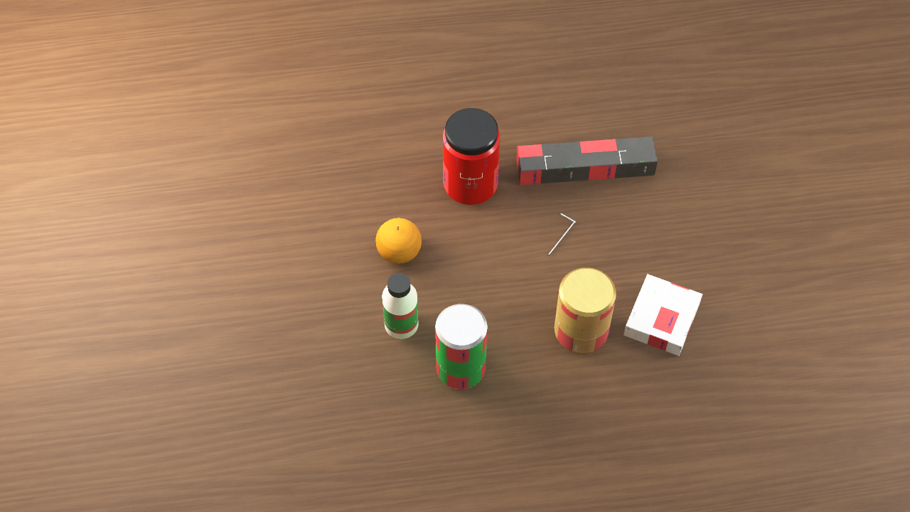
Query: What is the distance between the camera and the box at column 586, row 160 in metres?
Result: 2.02
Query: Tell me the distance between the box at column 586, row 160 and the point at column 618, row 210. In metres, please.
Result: 0.09
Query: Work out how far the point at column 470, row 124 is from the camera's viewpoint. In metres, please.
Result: 1.93
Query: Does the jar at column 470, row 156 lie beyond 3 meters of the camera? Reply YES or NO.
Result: NO.
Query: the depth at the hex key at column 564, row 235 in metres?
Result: 1.99
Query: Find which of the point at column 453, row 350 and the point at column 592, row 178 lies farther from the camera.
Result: point at column 592, row 178
